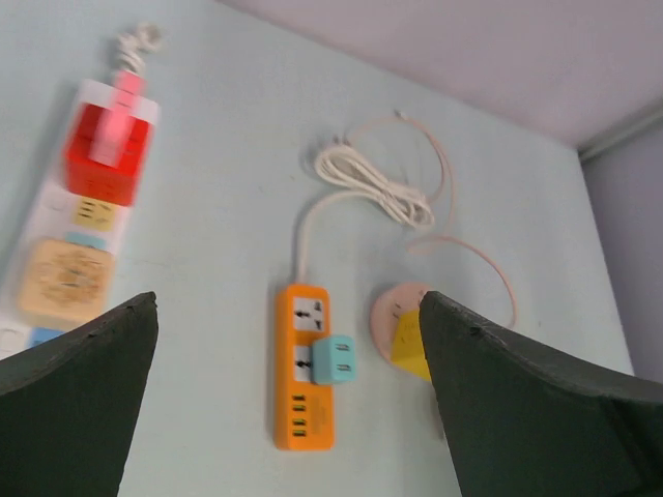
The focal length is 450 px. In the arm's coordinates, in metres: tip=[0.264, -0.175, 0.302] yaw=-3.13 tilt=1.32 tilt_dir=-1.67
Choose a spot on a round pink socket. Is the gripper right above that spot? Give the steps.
Round pink socket: at (400, 299)
Going straight down, the gripper lands at: (157, 396)
Error right in the picture ≈ 0.253 m
Error up in the picture ≈ 0.113 m
Picture right, in the arm's axes = (cos(yaw), sin(yaw)) = (cos(-3.13), sin(-3.13)) = (-1.000, -0.012)
Picture up, in the arm's axes = (-sin(yaw), cos(yaw)) = (0.012, -1.000)
Move = error right × picture right + error up × picture up = 0.253 × (-1.000, -0.012) + 0.113 × (0.012, -1.000) = (-0.252, -0.116) m
Target = tip + move = (0.264, -0.175) + (-0.252, -0.116) = (0.012, -0.291) m
Length of the move = √((-0.252)² + (-0.116)²) = 0.277 m
Lined up (within 0.02 m)? 0.277 ≥ 0.02, so no
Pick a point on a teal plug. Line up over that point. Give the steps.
Teal plug: at (333, 361)
Going straight down, the gripper lands at: (157, 396)
Error right in the picture ≈ 0.138 m
Error up in the picture ≈ 0.027 m
Picture right, in the arm's axes = (cos(yaw), sin(yaw)) = (cos(-3.13), sin(-3.13)) = (-1.000, -0.012)
Picture up, in the arm's axes = (-sin(yaw), cos(yaw)) = (0.012, -1.000)
Move = error right × picture right + error up × picture up = 0.138 × (-1.000, -0.012) + 0.027 × (0.012, -1.000) = (-0.138, -0.029) m
Target = tip + move = (0.264, -0.175) + (-0.138, -0.029) = (0.126, -0.204) m
Length of the move = √((-0.138)² + (-0.029)²) = 0.141 m
Lined up before moving (within 0.02 m)? 0.141 ≥ 0.02, so no
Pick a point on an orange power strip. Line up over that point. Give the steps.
Orange power strip: at (303, 398)
Going straight down, the gripper lands at: (157, 396)
Error right in the picture ≈ 0.129 m
Error up in the picture ≈ 0.001 m
Picture right, in the arm's axes = (cos(yaw), sin(yaw)) = (cos(-3.13), sin(-3.13)) = (-1.000, -0.012)
Picture up, in the arm's axes = (-sin(yaw), cos(yaw)) = (0.012, -1.000)
Move = error right × picture right + error up × picture up = 0.129 × (-1.000, -0.012) + 0.001 × (0.012, -1.000) = (-0.129, -0.003) m
Target = tip + move = (0.264, -0.175) + (-0.129, -0.003) = (0.135, -0.178) m
Length of the move = √((-0.129)² + (-0.003)²) = 0.129 m
Lined up before moving (within 0.02 m)? 0.129 ≥ 0.02, so no
